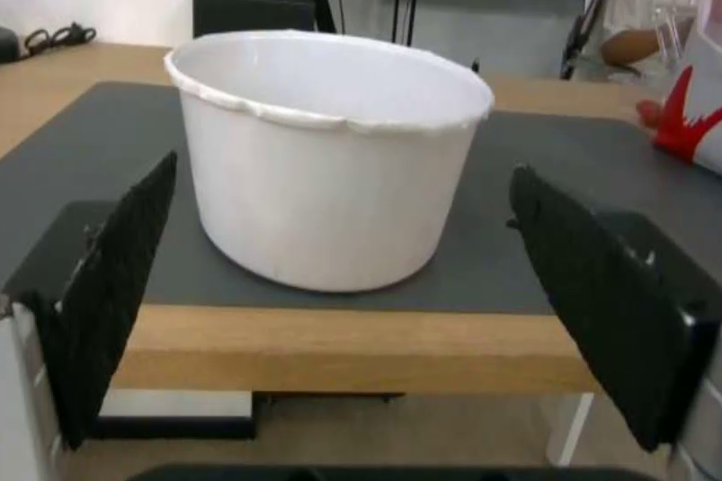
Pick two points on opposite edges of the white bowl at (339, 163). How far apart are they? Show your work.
True span ≈ 17.2 cm
Edges: (189, 148), (459, 176)
Span in the image = √((459 − 189)² + (176 − 148)²) = 271 px
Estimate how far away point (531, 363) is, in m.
0.254
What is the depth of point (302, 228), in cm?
25.3
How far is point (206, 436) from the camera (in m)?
1.136
